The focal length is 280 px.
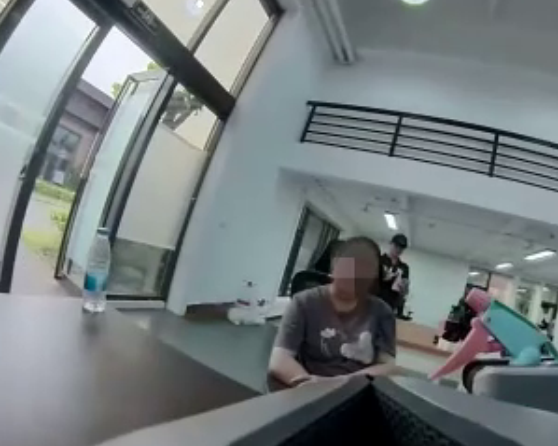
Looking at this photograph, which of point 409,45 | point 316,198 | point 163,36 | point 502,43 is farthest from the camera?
point 316,198

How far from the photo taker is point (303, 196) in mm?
5402

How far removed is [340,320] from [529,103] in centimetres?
473.4

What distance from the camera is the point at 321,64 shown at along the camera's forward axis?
464.7 cm

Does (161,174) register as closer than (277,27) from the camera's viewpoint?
Yes

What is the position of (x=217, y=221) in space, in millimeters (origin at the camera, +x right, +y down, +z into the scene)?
(-759, -25, 3612)

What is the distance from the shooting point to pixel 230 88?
11.951 feet

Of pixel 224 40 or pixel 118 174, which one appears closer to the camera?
pixel 118 174

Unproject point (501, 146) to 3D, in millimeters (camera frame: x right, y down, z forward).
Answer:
(3097, -1193, 3160)

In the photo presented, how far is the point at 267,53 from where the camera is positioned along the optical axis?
3747 millimetres

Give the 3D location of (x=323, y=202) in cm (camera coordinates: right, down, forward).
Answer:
(93.4, -44.6, 600.7)

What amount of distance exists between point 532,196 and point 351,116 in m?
3.041

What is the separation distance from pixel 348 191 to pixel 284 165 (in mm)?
1265

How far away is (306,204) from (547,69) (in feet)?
16.734

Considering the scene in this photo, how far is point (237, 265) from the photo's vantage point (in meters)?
4.132

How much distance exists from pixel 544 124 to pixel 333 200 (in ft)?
13.530

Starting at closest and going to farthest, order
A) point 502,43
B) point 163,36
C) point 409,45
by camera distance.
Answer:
point 163,36, point 502,43, point 409,45

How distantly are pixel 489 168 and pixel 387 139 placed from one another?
1.606 meters

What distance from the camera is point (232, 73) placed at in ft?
11.801

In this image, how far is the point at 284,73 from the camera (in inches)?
154.72

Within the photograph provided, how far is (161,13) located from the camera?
250.3 cm

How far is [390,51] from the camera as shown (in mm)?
4343
